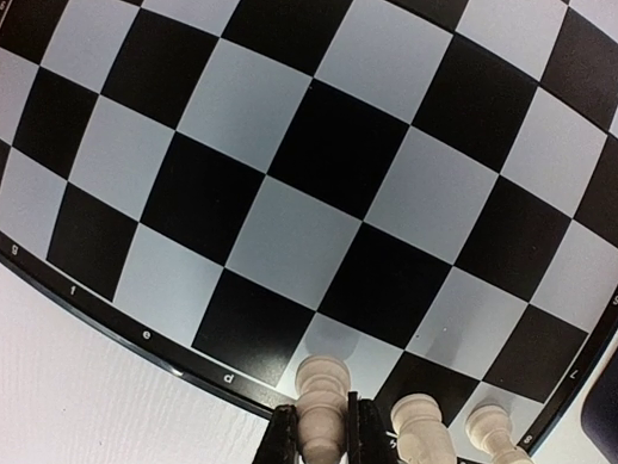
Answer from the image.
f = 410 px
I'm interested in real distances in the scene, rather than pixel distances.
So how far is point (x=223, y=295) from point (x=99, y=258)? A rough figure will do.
Roughly 5 centimetres
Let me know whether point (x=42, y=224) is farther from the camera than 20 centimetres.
No
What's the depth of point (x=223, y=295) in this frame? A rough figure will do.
Roughly 13 centimetres
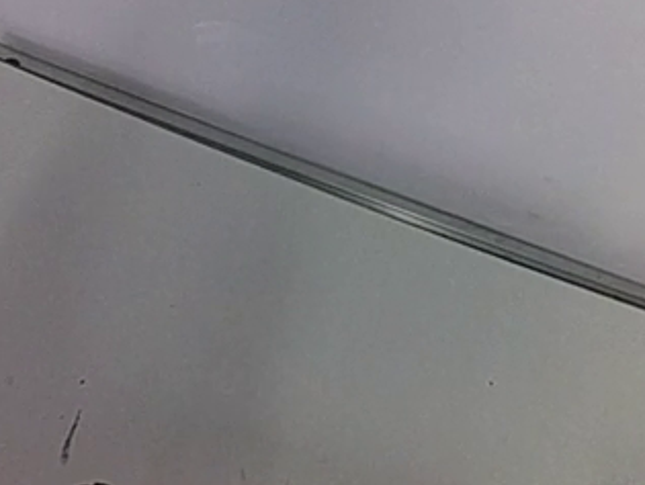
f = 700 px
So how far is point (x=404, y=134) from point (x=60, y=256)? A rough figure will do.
Roughly 21 centimetres
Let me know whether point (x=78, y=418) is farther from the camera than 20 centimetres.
Yes
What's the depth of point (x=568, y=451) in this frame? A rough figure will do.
Roughly 37 centimetres
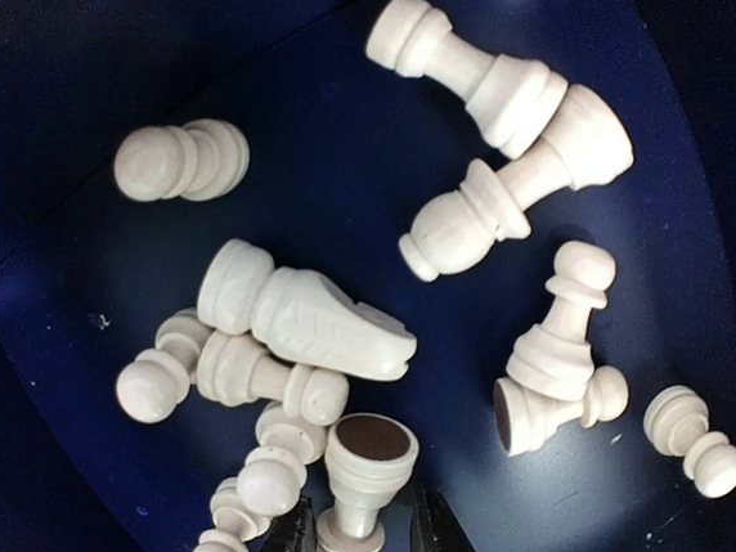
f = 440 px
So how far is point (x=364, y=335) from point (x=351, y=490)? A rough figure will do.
Roughly 3 centimetres
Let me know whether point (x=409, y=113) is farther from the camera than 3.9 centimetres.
Yes
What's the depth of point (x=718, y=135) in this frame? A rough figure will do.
Roughly 6 centimetres
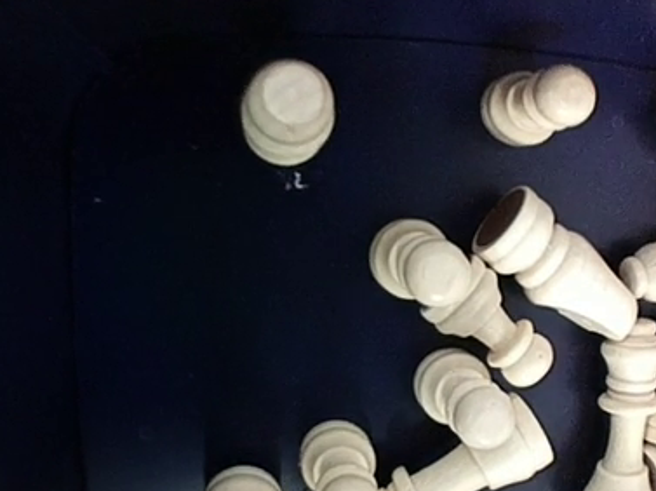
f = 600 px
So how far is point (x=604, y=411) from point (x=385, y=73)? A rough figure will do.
Roughly 9 centimetres
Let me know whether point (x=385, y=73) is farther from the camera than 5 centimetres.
Yes
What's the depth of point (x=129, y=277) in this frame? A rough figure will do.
Roughly 12 centimetres
